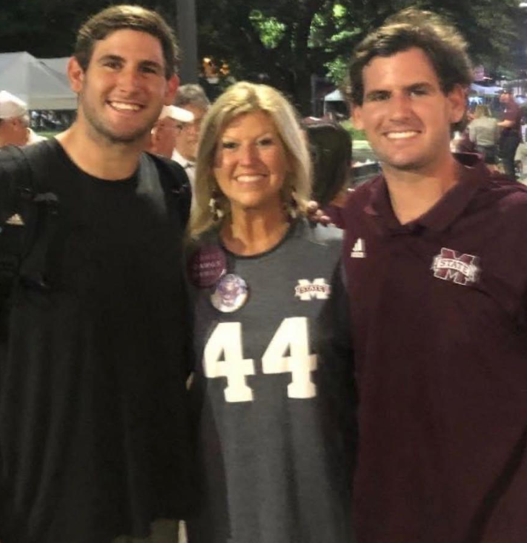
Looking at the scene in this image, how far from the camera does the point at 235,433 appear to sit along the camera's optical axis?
228cm

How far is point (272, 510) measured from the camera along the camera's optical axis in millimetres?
2260

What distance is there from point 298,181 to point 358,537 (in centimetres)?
109

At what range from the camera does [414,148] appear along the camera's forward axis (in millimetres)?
2266

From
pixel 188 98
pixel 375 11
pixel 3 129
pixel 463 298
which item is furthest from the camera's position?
pixel 375 11

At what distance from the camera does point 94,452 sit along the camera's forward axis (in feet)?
7.25

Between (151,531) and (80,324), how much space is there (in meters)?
0.69

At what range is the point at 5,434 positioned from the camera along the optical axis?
7.17 feet

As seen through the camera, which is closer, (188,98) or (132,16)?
(132,16)

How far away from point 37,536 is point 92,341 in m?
0.57

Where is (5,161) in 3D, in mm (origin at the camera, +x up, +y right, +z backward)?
(296, -697, -2147)

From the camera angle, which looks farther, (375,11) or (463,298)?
(375,11)

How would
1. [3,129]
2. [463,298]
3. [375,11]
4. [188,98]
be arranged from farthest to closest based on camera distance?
[375,11] → [3,129] → [188,98] → [463,298]

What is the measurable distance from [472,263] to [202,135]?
94 cm

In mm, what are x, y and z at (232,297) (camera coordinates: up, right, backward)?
(-75, -90, -2309)

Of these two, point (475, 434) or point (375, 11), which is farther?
point (375, 11)

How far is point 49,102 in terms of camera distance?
478 inches

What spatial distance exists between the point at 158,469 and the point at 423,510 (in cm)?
77

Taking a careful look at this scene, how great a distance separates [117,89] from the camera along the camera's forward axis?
2315 millimetres

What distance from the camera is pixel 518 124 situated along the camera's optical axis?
13.5 meters

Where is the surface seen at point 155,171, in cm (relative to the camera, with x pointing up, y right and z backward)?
(31, -34, -248)

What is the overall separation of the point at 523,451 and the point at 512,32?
16.9m

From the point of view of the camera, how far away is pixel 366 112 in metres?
2.40
